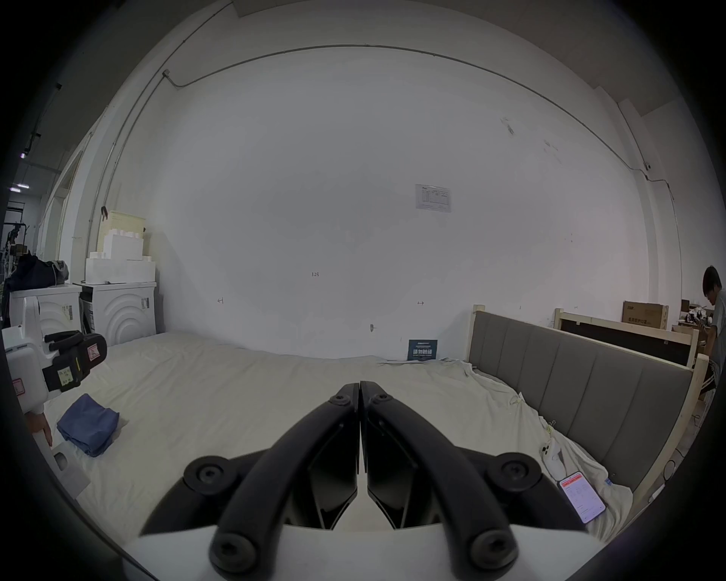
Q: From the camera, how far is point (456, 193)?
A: The camera is 118.3 cm from point (456, 193).
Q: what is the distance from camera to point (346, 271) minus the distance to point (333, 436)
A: It's 112.9 cm deeper.
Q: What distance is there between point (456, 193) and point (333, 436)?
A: Best guess: 143.0 cm.
